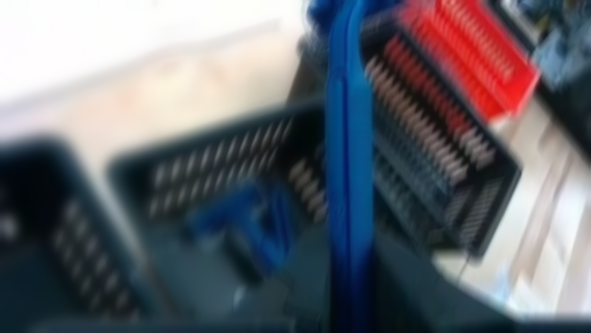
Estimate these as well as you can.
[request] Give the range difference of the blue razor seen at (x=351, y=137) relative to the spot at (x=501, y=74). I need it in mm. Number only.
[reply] -287
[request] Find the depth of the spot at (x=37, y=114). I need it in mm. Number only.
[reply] 174
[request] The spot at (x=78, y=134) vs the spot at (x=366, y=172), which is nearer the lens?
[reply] spot at (x=366, y=172)
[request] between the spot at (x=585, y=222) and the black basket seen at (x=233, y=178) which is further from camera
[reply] spot at (x=585, y=222)
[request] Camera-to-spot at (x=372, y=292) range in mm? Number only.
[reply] 87
